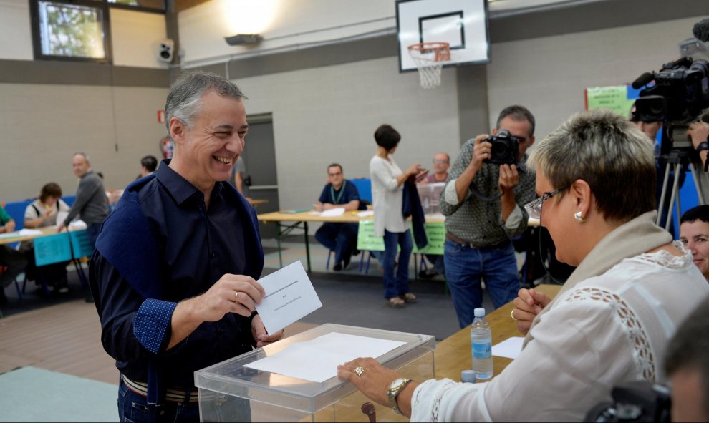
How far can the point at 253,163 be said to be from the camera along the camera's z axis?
11016mm

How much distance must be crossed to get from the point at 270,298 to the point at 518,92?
24.2 feet

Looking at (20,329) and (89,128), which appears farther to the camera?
(89,128)

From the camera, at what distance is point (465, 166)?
127 inches

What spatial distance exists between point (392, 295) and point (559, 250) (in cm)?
461

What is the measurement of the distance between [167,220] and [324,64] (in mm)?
8587

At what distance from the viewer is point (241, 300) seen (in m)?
1.28

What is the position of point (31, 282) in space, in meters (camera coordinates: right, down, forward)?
(-3.94, 0.87, 7.58)

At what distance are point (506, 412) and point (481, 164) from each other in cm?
207

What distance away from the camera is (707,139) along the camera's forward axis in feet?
8.93

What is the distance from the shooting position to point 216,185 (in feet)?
5.49

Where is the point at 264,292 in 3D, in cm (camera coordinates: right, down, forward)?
(-19, 18, 134)

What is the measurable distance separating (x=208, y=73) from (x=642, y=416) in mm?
1286

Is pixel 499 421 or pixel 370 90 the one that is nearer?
pixel 499 421

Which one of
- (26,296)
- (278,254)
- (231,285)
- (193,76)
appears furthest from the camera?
(278,254)

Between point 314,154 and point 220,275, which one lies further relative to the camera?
point 314,154

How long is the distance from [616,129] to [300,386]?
0.79 meters

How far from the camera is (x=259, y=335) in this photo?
1574 mm

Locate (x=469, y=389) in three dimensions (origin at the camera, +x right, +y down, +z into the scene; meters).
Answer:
(0.21, 0.32, 1.12)

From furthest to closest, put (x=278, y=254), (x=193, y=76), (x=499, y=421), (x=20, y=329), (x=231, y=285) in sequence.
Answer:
1. (x=278, y=254)
2. (x=20, y=329)
3. (x=193, y=76)
4. (x=231, y=285)
5. (x=499, y=421)

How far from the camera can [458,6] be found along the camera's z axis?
7891 millimetres

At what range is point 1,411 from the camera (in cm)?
182

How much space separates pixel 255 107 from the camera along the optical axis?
35.1 ft
